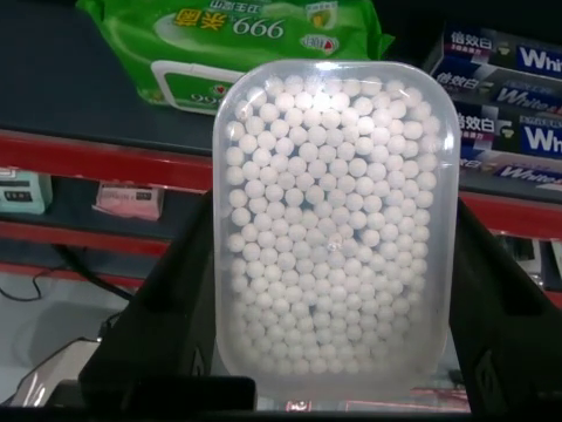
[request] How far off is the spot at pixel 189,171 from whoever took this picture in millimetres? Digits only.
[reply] 358
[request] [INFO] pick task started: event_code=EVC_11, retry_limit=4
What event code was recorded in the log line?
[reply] EVC_11
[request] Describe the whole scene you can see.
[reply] A see-through container packed with small round white tips is held up close between dark gripper fingers. Behind it are dark shelves with red edges, holding a green pack marked 999 and dark blue and white boxes. Smaller pink and pale teal packages sit on a lower shelf to the left.
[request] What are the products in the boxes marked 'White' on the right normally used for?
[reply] They look like toothpaste, which is used for cleaning and whitening teeth.
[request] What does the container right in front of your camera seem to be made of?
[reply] Clear plastic
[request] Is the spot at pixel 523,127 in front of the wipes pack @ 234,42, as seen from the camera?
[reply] no
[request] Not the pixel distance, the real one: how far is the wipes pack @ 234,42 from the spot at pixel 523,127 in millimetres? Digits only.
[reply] 243
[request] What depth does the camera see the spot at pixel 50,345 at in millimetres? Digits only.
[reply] 1266
